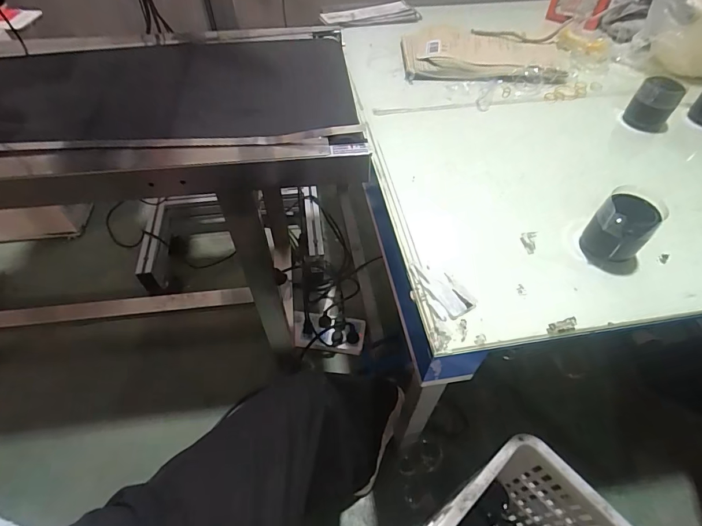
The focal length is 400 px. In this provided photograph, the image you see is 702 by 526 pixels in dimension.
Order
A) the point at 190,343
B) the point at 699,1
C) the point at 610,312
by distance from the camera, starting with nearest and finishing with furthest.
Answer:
the point at 610,312 < the point at 699,1 < the point at 190,343

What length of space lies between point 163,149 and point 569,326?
54.9 centimetres

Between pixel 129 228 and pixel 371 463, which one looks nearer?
pixel 371 463

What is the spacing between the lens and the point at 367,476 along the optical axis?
830 mm

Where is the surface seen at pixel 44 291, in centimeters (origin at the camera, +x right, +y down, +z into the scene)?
(-88.1, 8.1, 114.6)

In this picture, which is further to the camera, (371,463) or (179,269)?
(179,269)

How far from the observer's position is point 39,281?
117.1cm

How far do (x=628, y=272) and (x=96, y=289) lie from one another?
1261 millimetres

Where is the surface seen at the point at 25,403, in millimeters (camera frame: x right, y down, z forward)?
(-783, 339, 959)

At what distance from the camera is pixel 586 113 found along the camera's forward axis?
2.363 feet

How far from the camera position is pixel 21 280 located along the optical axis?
45.73 inches

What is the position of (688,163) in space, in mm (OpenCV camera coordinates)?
(547, -162, 646)

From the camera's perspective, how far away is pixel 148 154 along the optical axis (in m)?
0.516

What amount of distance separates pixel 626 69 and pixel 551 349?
657 mm

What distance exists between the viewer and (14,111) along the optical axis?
1.847ft

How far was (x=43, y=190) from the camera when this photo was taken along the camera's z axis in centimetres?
51.5

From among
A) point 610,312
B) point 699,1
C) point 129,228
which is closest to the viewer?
point 610,312

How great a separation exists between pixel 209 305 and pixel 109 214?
505 mm

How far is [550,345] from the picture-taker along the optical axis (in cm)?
103.7

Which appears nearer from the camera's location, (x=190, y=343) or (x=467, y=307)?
(x=467, y=307)

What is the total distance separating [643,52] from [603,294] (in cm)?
62.6

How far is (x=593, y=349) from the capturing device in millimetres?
994

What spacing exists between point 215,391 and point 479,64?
3.145 ft
